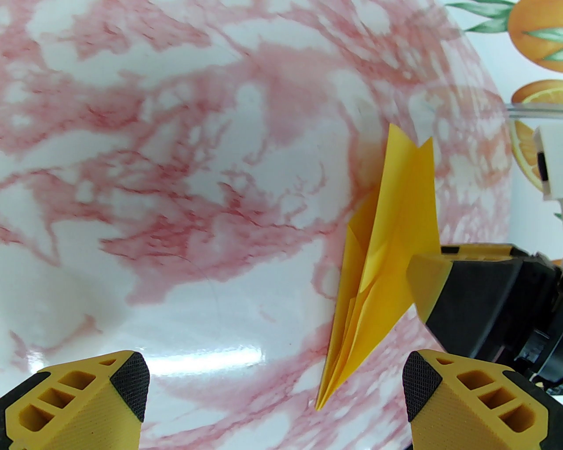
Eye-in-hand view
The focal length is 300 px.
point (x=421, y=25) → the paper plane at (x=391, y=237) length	0.234 metres
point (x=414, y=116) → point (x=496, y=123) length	0.376 metres
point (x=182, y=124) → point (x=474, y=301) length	0.152 metres
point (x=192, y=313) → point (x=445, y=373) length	0.104 metres
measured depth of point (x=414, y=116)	0.212 metres
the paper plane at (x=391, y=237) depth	0.185 metres
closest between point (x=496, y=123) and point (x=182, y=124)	point (x=182, y=124)
